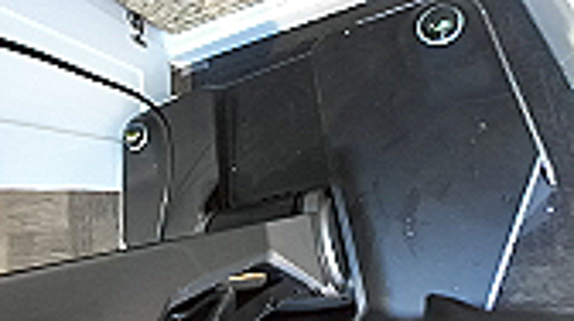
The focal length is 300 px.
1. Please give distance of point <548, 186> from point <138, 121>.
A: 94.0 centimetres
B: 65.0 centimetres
B
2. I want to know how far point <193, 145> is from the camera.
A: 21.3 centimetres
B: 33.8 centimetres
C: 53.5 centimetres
C
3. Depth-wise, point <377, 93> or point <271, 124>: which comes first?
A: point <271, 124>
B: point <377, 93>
B
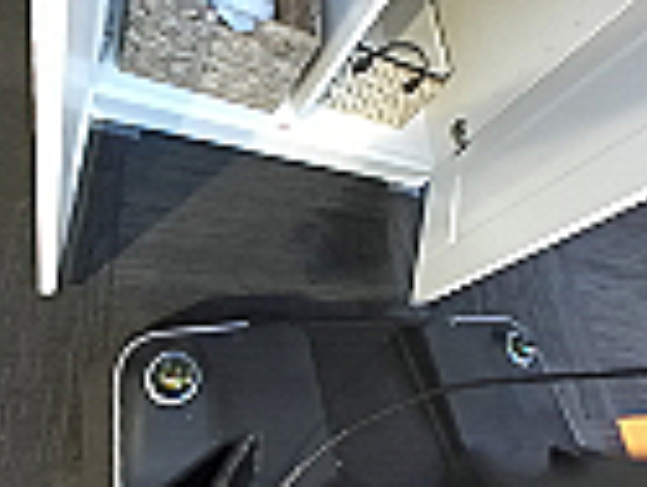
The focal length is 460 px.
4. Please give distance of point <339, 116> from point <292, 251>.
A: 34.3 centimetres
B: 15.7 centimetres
A
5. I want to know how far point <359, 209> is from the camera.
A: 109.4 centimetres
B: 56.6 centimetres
A
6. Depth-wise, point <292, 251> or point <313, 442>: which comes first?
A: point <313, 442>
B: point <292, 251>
A
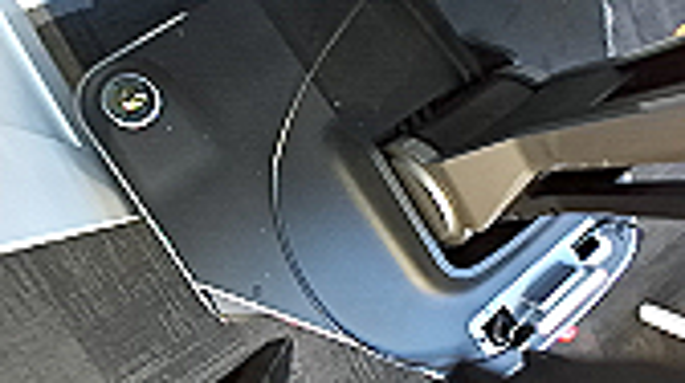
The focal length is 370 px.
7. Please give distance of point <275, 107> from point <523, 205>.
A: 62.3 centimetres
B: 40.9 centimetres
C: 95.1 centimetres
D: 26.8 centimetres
D
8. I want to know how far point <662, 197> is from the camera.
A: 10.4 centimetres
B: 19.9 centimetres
B
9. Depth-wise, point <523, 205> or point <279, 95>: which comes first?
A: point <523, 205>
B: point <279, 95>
A
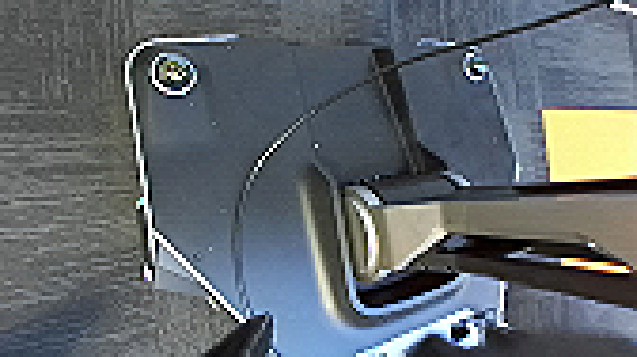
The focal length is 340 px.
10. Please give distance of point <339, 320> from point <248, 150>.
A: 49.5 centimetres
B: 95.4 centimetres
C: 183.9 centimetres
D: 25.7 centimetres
D
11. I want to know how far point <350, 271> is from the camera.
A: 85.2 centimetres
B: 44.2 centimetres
B
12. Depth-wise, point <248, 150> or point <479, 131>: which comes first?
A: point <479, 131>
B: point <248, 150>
B
